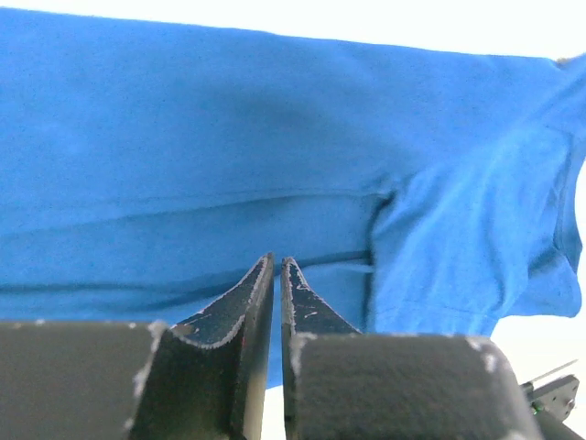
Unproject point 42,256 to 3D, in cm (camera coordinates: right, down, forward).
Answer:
(-12.4, 1.7, 17.7)

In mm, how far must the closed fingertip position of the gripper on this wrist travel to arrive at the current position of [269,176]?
73

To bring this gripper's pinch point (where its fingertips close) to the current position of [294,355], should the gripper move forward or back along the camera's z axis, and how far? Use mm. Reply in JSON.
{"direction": "back", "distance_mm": 117}

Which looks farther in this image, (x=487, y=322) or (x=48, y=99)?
(x=487, y=322)

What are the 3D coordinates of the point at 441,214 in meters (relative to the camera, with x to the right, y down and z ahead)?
(0.111, -0.006, 0.264)

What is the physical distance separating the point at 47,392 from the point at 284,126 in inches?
7.33

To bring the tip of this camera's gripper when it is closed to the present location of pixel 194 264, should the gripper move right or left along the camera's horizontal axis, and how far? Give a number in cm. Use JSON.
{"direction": "left", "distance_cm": 5.1}

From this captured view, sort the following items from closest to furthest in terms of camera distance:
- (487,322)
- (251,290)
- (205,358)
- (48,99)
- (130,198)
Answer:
(205,358) < (251,290) < (48,99) < (130,198) < (487,322)

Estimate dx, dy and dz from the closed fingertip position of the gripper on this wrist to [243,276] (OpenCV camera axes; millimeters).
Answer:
(-24, 16, 74)

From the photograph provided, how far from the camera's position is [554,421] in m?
0.398

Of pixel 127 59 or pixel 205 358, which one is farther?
pixel 127 59

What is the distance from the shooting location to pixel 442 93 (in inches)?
9.42

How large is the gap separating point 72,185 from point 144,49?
0.244 ft

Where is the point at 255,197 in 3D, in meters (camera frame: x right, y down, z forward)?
(-0.021, -0.014, 0.209)

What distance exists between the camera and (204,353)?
0.139 ft

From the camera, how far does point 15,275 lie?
174 millimetres

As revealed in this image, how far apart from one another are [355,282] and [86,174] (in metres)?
0.180

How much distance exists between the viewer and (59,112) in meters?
0.163

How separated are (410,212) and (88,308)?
20.7cm

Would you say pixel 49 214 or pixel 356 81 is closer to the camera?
pixel 49 214

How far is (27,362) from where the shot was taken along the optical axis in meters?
0.031

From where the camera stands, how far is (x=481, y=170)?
0.270m

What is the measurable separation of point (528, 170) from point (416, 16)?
17.4 centimetres

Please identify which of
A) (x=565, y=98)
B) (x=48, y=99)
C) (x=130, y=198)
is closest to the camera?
(x=48, y=99)

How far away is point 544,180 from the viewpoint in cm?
31.8

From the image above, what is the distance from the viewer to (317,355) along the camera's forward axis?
3.2 cm

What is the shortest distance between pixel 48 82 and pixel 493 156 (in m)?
0.290
